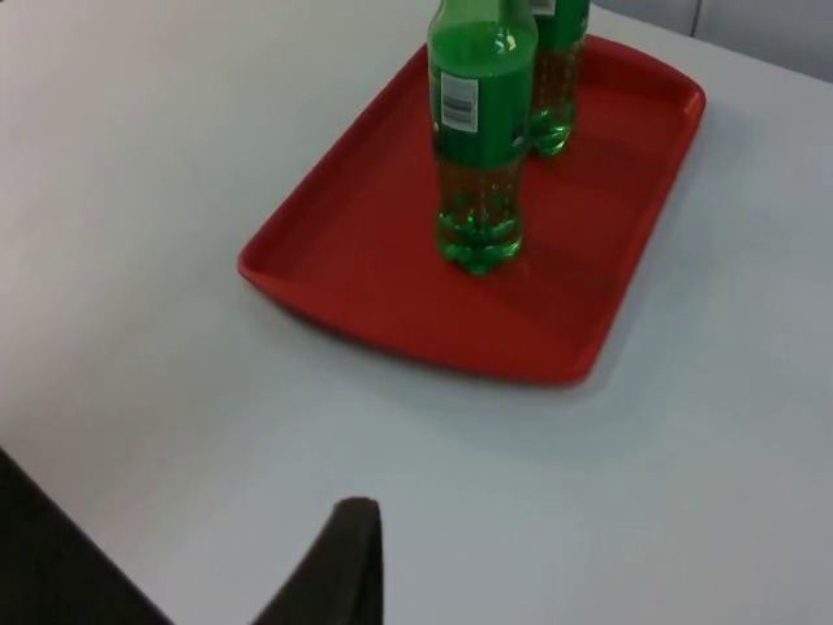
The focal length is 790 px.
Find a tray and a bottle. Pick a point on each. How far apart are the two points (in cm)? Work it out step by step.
Tray: at (345, 254), depth ≈ 56.7 cm
Bottle: at (482, 39), depth ≈ 43.2 cm
Difference across the image ≈ 13.4 cm
Depth difference = 56.7 − 43.2 = 13.5 cm
Straight-line distance = √(difference across the image² + depth difference²) = √(13.4² + 13.5²) = 19.0 cm
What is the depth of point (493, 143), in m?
0.469
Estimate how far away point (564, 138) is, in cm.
62.7
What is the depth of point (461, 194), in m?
0.508
